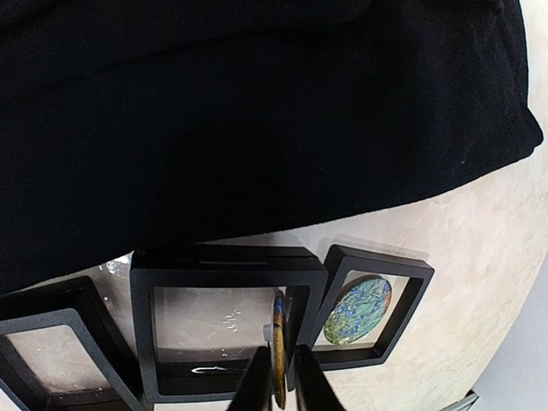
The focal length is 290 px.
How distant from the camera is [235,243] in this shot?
0.106m

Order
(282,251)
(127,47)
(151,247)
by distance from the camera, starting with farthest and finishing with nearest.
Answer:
1. (282,251)
2. (151,247)
3. (127,47)

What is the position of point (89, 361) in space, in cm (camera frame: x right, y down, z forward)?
(-8.3, 6.9, 9.8)

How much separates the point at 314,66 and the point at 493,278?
0.234 metres

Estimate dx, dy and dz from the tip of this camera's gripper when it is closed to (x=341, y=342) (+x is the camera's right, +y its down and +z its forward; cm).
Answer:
(3.3, 2.0, 4.8)

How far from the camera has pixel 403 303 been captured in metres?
0.149

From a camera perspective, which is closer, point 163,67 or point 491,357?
point 163,67

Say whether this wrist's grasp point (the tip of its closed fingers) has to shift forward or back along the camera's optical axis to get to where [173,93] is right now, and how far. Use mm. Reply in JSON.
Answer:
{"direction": "back", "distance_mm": 17}

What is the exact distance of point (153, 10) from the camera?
0.065m

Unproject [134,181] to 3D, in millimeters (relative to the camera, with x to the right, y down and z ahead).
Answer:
(-42, -7, 79)

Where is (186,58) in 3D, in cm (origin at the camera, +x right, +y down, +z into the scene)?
(-2.6, -4.2, 7.3)

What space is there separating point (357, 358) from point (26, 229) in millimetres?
170

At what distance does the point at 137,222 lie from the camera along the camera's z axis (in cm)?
8.3

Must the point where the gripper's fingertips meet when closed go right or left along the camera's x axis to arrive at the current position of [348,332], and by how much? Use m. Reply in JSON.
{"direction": "right", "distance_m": 0.036}

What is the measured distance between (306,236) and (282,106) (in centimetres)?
5.5

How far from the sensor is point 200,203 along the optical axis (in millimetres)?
88

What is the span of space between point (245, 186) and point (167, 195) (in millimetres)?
24

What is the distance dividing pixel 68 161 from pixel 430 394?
34.2cm

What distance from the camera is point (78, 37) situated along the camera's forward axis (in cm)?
6.1

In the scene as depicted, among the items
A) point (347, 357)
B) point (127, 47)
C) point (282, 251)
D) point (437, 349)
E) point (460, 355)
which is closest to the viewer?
point (127, 47)

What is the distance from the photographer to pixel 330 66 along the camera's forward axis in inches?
3.32

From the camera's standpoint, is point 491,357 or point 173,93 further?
point 491,357

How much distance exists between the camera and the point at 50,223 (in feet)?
0.243

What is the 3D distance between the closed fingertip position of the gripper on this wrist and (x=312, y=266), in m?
0.035

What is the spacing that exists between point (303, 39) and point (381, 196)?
0.064 metres

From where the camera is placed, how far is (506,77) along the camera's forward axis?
0.118 meters
